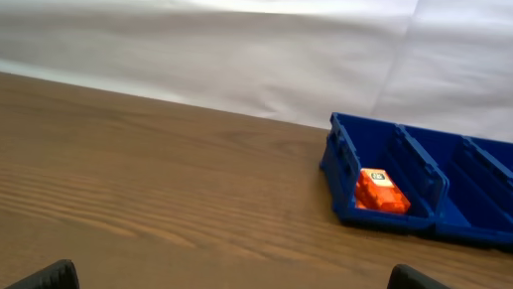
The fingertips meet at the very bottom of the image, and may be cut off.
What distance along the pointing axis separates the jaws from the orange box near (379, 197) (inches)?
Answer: around 10.0 in
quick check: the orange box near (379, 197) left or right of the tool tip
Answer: right
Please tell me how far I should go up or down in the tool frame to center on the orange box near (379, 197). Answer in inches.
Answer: down by 4.9 in
